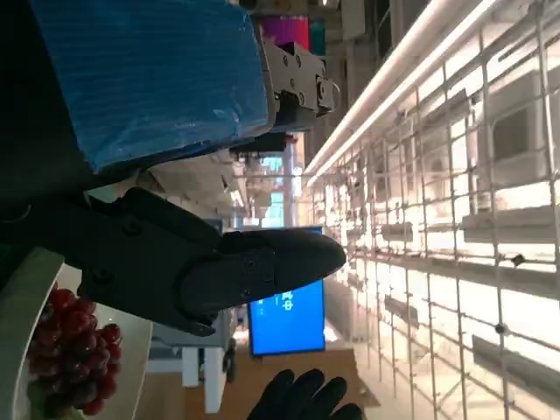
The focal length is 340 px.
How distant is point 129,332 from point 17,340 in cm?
22.6

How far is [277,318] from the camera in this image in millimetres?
1606

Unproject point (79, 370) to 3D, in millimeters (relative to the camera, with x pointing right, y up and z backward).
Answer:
(-172, -137, -293)

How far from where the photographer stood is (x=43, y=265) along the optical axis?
26.0cm

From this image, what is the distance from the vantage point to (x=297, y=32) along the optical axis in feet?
6.380

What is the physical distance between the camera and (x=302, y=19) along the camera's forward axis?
1943mm

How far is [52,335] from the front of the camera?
0.902 ft

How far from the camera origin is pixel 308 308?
1616 mm

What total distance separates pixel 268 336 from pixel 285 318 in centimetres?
11.8

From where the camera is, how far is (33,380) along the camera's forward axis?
28.6cm

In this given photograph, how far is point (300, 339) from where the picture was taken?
161.6 centimetres

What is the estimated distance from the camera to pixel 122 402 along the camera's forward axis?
1.271 ft

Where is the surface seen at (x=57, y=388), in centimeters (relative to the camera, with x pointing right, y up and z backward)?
(-19.4, -15.4, -29.8)

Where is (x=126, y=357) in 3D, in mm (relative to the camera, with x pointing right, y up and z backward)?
(-188, -179, -420)
